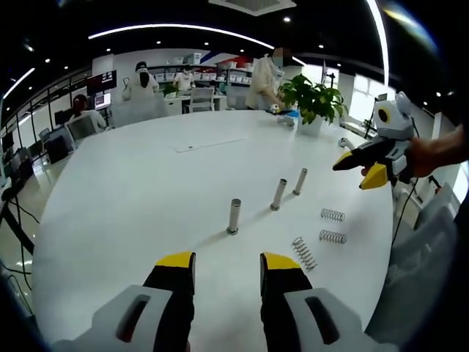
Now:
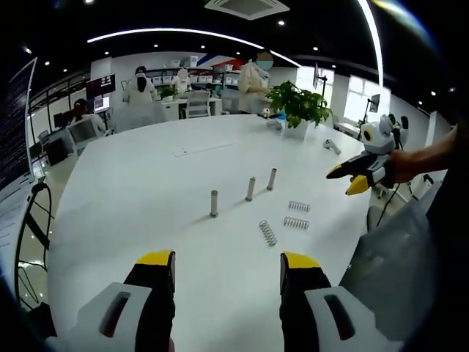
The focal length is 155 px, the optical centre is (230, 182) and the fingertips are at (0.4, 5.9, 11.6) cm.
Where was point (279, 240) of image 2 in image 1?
[318, 263]
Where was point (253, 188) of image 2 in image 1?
[281, 192]
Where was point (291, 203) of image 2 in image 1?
[323, 211]
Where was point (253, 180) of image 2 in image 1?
[283, 183]
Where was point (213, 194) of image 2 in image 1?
[235, 204]
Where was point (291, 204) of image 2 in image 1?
[323, 212]
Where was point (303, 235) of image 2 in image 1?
[340, 251]
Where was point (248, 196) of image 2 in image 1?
[274, 203]
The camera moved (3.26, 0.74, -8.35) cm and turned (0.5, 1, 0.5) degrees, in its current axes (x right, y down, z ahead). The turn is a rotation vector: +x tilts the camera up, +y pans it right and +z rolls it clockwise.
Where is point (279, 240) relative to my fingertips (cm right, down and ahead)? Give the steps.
Match in image 1: (318, 263)
Lens distortion: too large to triangulate
Depth ≈ 26.1 cm
Right of the camera ≈ 9.0 cm
Down from the camera ≈ 10.8 cm
Offset = (right, down, depth) - fingertips = (9.0, 10.8, 26.1) - (0.4, 5.9, 11.6) = (8.6, 4.9, 14.5) cm
Between the fingers? no
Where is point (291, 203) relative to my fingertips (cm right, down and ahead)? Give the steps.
Match in image 1: (323, 211)
Lens distortion: too large to triangulate
Depth ≈ 34.6 cm
Right of the camera ≈ 14.5 cm
Down from the camera ≈ 5.1 cm
Offset = (right, down, depth) - fingertips = (14.5, 5.1, 34.6) - (0.4, 5.9, 11.6) = (14.1, -0.8, 23.0) cm
Between the fingers? no
